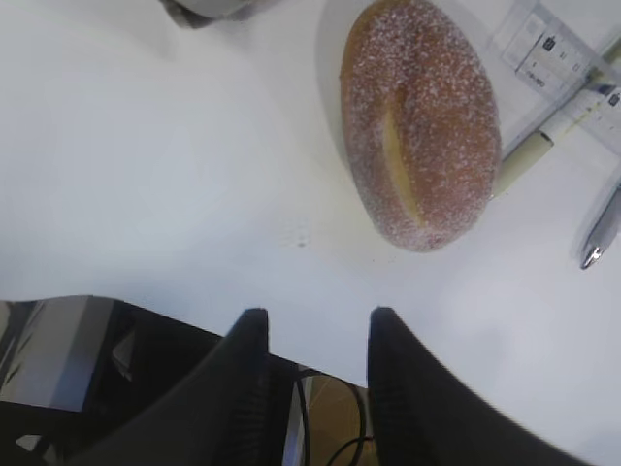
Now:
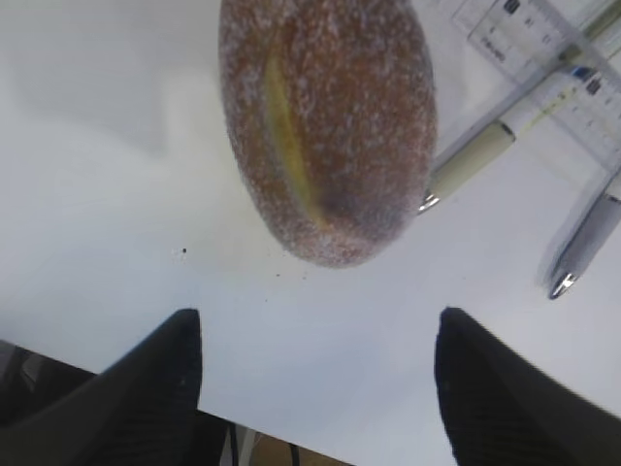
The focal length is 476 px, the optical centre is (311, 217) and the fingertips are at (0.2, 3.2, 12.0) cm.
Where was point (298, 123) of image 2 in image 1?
[407, 154]
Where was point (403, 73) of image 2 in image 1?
[480, 116]
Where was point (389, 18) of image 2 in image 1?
[470, 80]
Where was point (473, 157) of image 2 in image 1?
[521, 160]
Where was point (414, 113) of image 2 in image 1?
[488, 142]
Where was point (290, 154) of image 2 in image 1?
[402, 176]
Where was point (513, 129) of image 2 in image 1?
[551, 137]
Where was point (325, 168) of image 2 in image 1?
[426, 184]
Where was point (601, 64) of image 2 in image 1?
[619, 81]
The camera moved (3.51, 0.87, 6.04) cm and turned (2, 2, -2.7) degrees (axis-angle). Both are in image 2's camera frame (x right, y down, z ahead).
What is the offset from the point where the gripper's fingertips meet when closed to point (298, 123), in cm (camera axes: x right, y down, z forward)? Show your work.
In image 1: (407, 154)
Lens distortion: small
Without the rotation = (407, 154) rotated by (-2, -2, 2.7) degrees = (392, 175)
Shift in x = 392 − 298 = 94 px
Pixels from centre = 392 − 311 = 81 px
Depth = (focal length × move right − pixels from centre × move ahead) / shift = (476 × 3.51 − 81 × 6.04) / 94 = (1670.76 − 489.24) / 94 = 1181.52 / 94 = 12.6 cm
Right of the camera = (x − centre x) × depth / focal length = (298 − 311) × 12.6 / 476 = -0.3 cm
Down from the camera = (y − centre y) × depth / focal length = (123 − 217) × 12.6 / 476 = -2.5 cm
From the fingertips = (right, down, depth) − fingertips = (-0.3, -2.5, 12.6) − (0.2, 3.2, 12.0) = (-0.5, -5.7, 0.6) cm
Is that point where the fingertips would close? no
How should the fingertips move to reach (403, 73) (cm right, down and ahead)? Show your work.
In image 1: (480, 116)
Lens distortion: small
Without the rotation = (480, 116) rotated by (-2, -2, 2.7) degrees = (465, 142)
Shift in y = 142 − 73 = 69 px
Pixels from centre = 142 − 217 = -75 px
Depth = (focal length × move down − pixels from centre × move ahead) / shift = (476 × 0.87 − (-75) × 6.04) / 69 = (414.12 − (-453)) / 69 = 867.12 / 69 = 12.6 cm
Right of the camera = (x − centre x) × depth / focal length = (403 − 311) × 12.6 / 476 = 2.4 cm
Down from the camera = (y − centre y) × depth / focal length = (73 − 217) × 12.6 / 476 = -3.8 cm
From the fingertips = (right, down, depth) − fingertips = (2.4, -3.8, 12.6) − (0.2, 3.2, 12.0) = (2.2, -7.0, 0.6) cm
Is that point where the fingertips would close? no
